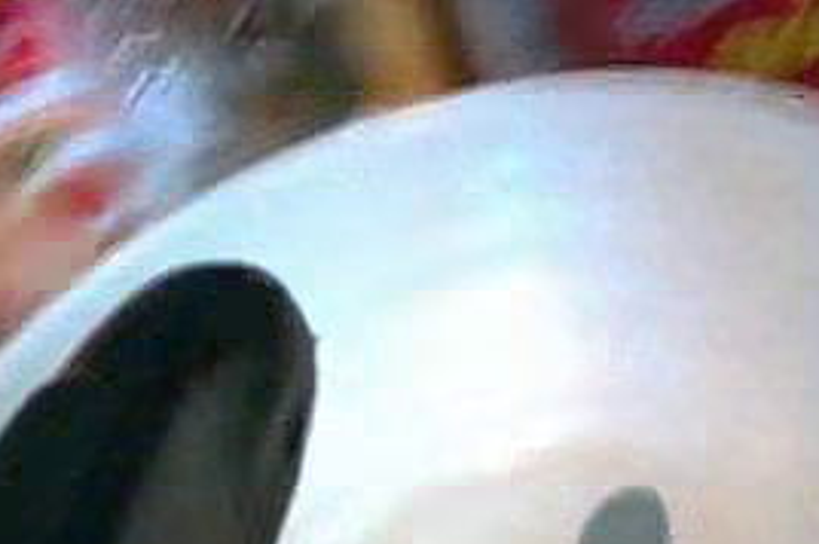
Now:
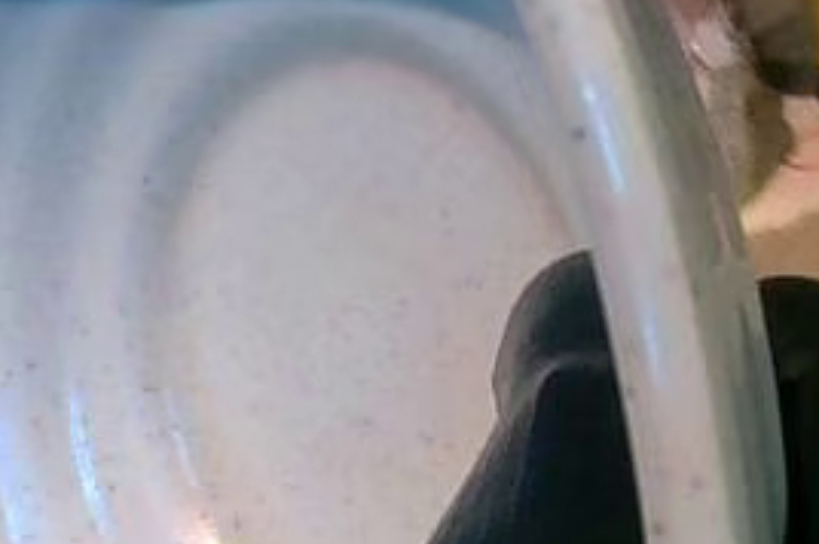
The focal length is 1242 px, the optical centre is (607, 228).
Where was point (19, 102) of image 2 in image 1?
out of view
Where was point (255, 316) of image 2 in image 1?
out of view
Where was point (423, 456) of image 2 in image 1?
out of view
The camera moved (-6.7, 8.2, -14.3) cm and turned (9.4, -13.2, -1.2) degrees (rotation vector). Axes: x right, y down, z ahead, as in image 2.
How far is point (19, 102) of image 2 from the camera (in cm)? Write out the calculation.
In image 1: out of view, so can't triangulate
Depth ≈ 14.8 cm
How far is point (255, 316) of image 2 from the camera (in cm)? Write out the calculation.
In image 1: out of view, so can't triangulate
Depth ≈ 14.6 cm
